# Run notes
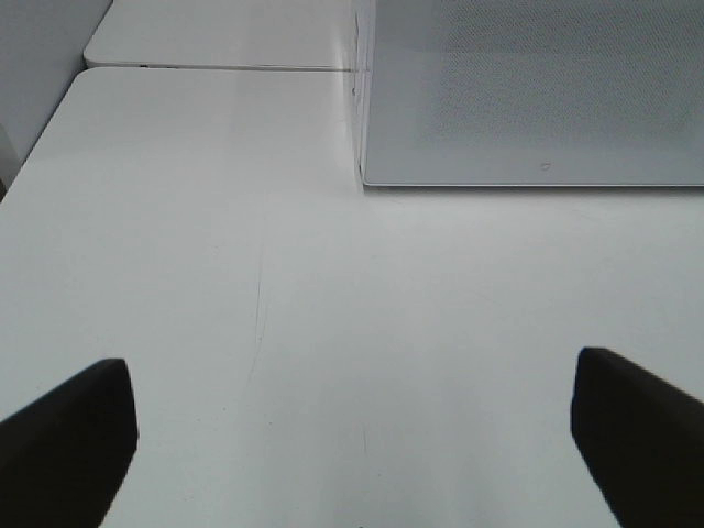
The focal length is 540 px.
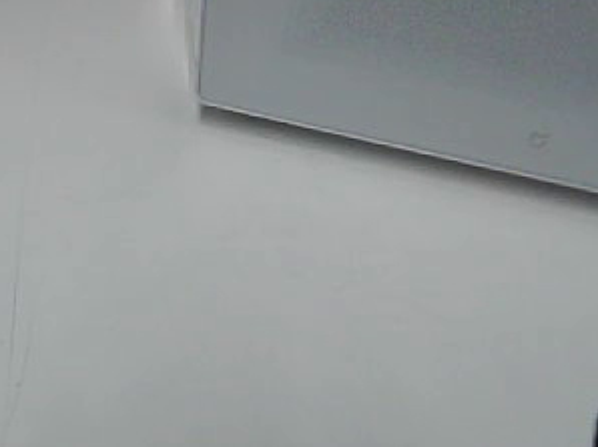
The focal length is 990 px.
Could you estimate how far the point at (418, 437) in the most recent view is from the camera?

Approx. 42.8 cm

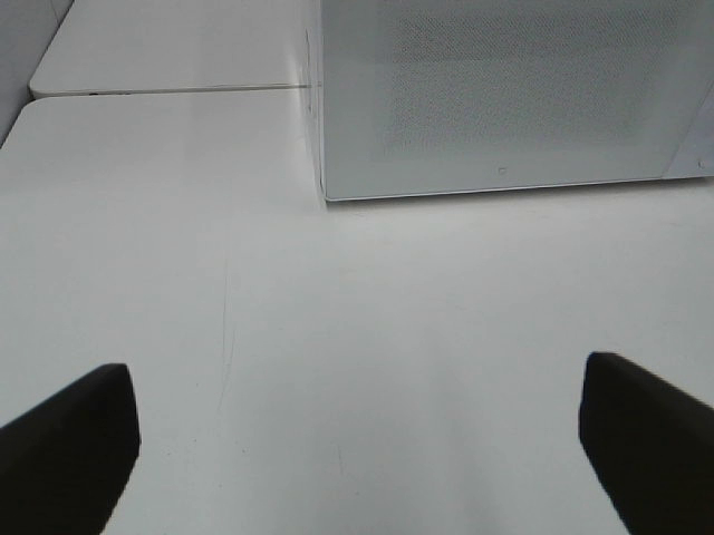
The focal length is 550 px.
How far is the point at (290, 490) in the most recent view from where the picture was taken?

Approx. 34.4 cm

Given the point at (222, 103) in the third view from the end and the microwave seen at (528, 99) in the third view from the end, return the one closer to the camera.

The microwave seen at (528, 99) in the third view from the end

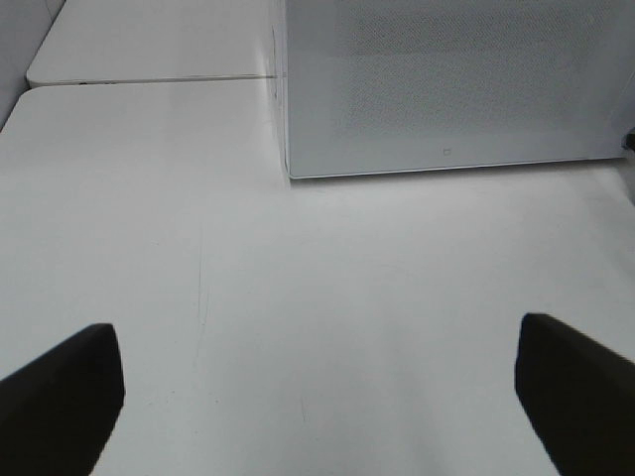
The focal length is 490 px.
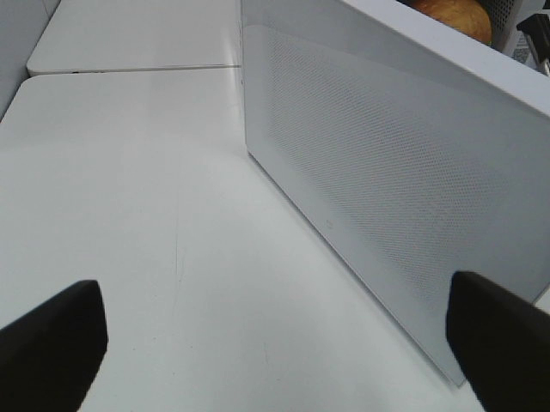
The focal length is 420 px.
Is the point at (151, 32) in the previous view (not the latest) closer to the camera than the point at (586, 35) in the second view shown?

No

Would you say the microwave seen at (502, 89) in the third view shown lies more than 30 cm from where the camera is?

Yes

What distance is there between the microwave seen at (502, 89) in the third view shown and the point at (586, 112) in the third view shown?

Approx. 8.2 cm

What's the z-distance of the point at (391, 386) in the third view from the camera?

Approx. 39.4 cm

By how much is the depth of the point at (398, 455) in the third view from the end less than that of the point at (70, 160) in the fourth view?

18.3 cm

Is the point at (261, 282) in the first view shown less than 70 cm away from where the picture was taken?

Yes

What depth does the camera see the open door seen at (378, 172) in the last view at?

Approx. 30.5 cm

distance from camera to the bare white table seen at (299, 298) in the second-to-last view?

Approx. 42.2 cm

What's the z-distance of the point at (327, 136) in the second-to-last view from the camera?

Approx. 45.9 cm

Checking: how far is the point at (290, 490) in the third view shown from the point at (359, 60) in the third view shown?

Approx. 29.4 cm

